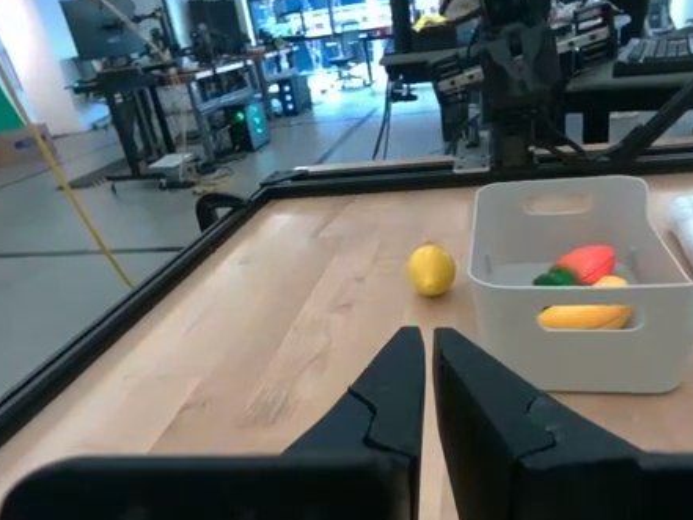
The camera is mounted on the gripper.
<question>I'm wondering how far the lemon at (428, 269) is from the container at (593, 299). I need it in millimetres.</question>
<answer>171 millimetres</answer>
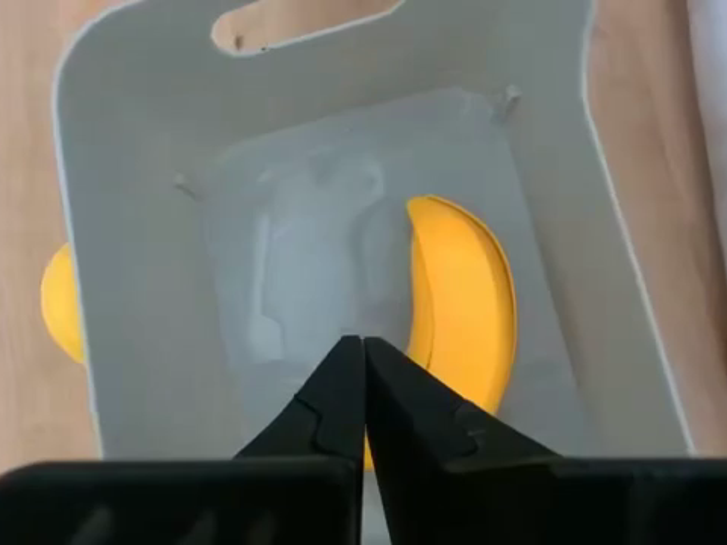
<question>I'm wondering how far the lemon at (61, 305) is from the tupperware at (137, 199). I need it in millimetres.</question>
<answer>47 millimetres</answer>
